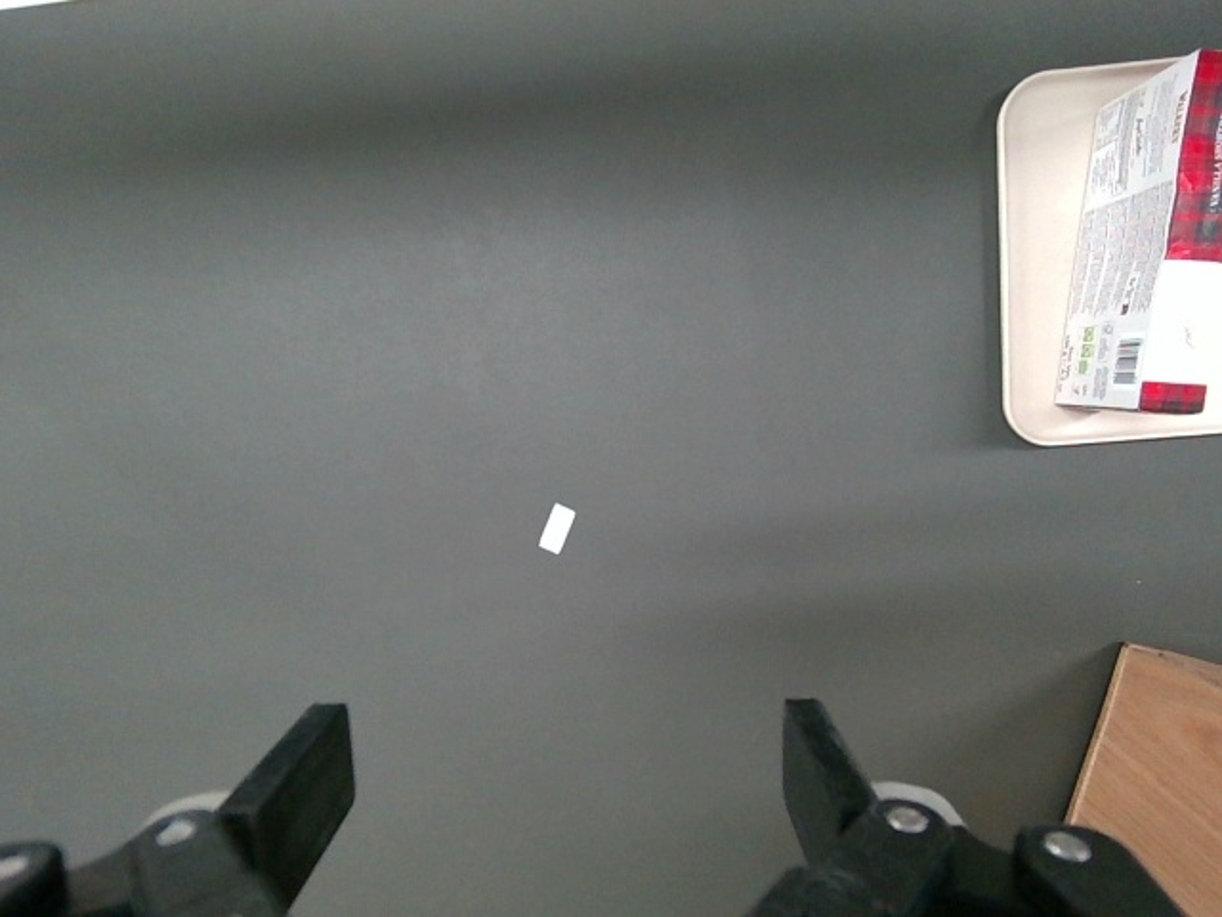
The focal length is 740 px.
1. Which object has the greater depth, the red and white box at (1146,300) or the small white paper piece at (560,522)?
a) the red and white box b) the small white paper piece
b) the small white paper piece
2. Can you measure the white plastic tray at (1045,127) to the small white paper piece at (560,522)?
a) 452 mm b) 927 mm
a) 452 mm
